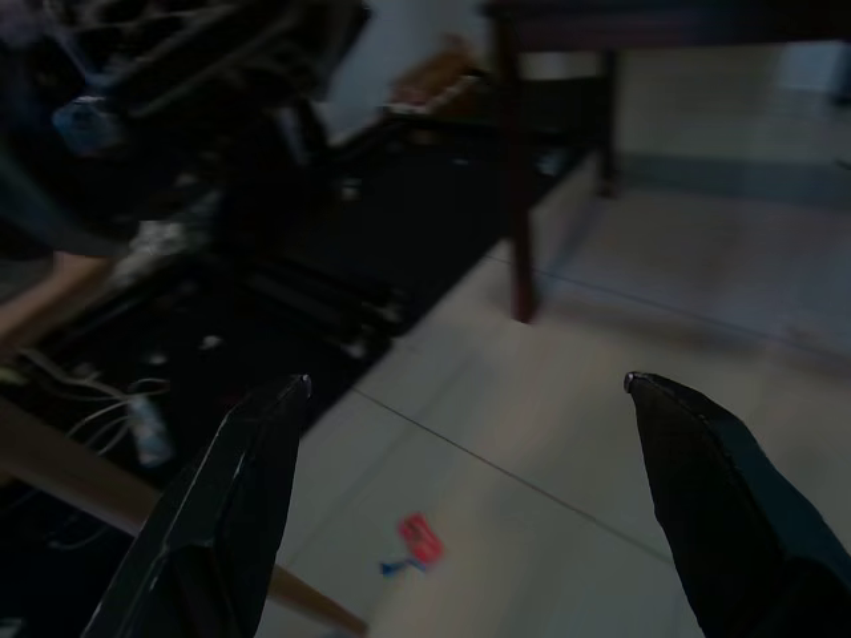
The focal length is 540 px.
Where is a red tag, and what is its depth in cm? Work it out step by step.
Position in the image: (423, 545)
Endpoints: (405, 518), (435, 562)
Size in the image = sqrt((435 - 405)**2 + (562 - 518)**2) = 53 px
Actual size ~ 8.4 cm
Distance from the camera = focal length * actual size / size in the image = 540 * 8.4 / 53 = 85.6 cm
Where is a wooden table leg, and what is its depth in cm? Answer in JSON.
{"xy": [36, 455], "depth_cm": 44.0}
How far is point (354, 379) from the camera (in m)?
1.117
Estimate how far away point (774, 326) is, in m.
0.965
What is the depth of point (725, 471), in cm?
7.7
